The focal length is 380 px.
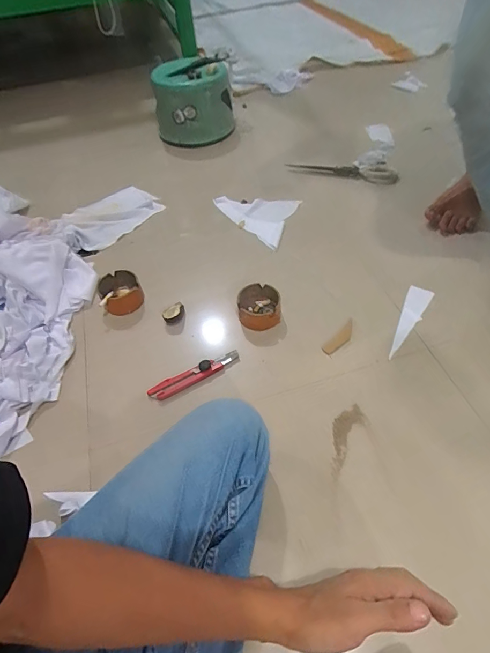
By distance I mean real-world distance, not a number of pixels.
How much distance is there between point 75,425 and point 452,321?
0.710m

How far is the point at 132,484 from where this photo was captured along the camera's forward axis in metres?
0.446

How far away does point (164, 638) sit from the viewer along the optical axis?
0.336 meters

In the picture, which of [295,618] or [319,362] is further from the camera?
[319,362]

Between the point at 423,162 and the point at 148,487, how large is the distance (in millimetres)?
1078

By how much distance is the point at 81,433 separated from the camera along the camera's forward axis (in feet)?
2.067

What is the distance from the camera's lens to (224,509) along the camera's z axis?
435 millimetres

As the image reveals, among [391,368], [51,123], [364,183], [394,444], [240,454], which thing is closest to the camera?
[240,454]

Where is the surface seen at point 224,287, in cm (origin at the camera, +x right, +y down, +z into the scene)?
(-4.5, -8.5, 82.0)

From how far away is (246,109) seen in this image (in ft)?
4.831

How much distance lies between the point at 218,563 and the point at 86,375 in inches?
16.61

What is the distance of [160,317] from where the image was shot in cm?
76.3

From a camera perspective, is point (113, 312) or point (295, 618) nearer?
point (295, 618)

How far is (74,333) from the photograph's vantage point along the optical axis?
758mm

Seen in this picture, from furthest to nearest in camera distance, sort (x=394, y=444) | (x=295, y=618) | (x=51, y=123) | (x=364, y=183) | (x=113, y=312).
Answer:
1. (x=51, y=123)
2. (x=364, y=183)
3. (x=113, y=312)
4. (x=394, y=444)
5. (x=295, y=618)

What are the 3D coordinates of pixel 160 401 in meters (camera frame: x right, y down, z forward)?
(-0.145, 0.129, 0.650)

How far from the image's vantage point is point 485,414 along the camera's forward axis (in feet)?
1.977

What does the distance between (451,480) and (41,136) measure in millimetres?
1651

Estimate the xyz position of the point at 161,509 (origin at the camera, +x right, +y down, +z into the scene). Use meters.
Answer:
(-0.092, 0.200, 0.417)

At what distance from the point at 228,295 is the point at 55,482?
17.75 inches

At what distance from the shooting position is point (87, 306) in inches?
31.40

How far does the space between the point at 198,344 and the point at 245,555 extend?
0.369m

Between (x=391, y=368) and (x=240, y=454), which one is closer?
(x=240, y=454)
